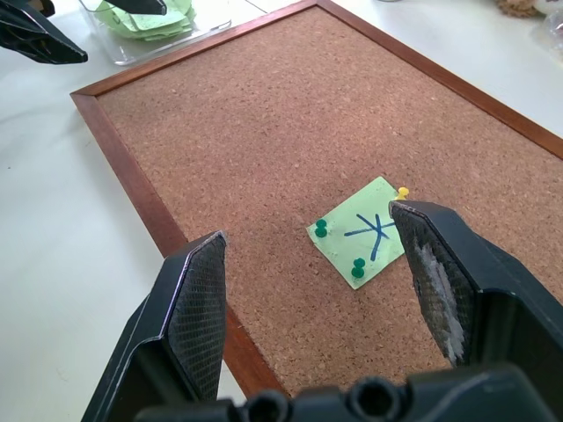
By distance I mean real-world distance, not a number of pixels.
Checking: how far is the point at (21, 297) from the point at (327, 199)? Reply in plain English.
It's about 212 mm.
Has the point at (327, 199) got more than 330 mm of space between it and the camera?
nope
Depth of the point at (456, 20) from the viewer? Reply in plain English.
414 mm.
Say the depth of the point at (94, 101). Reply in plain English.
That's 307 mm.
